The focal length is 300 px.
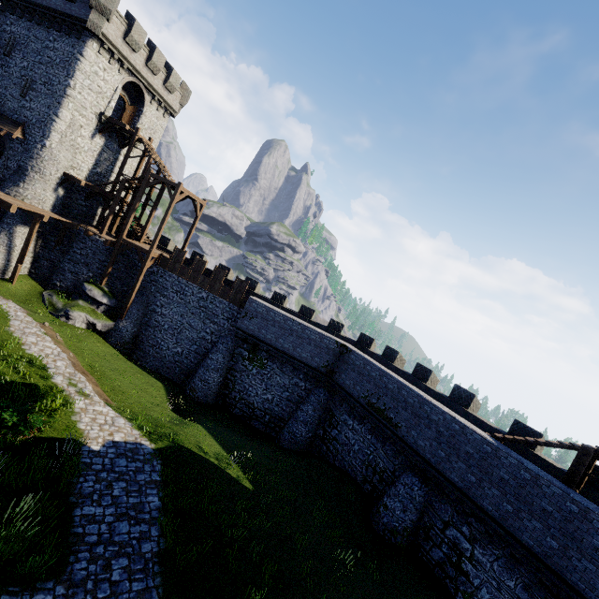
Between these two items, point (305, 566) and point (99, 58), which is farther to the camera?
point (99, 58)

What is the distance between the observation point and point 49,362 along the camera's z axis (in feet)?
50.4

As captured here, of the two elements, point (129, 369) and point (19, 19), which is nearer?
point (129, 369)

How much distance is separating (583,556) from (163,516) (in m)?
14.4

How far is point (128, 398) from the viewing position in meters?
17.2

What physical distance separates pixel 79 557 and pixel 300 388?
1579cm

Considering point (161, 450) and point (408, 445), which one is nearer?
point (161, 450)

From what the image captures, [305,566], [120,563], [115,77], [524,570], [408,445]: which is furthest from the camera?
[115,77]

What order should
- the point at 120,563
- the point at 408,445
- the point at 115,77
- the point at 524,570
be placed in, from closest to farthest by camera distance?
the point at 120,563 < the point at 524,570 < the point at 408,445 < the point at 115,77

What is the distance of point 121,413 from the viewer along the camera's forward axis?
48.4 ft

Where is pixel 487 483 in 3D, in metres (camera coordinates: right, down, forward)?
(8.02, 7.86, 12.80)

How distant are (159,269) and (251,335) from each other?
9885mm

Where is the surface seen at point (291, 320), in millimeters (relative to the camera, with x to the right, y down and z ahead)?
(-596, 1578, 22438)

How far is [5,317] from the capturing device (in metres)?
17.4

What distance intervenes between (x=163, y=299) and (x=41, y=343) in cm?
921

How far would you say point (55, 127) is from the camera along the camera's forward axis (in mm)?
23250

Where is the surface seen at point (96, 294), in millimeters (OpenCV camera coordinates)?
(-16259, -413, 24031)

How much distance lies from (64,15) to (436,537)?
4156cm

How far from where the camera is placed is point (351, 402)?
19.7 metres

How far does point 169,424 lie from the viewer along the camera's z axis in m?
16.3

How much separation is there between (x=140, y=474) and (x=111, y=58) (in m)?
30.8

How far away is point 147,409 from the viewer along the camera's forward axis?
17469 mm

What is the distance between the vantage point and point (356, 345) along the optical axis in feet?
84.1
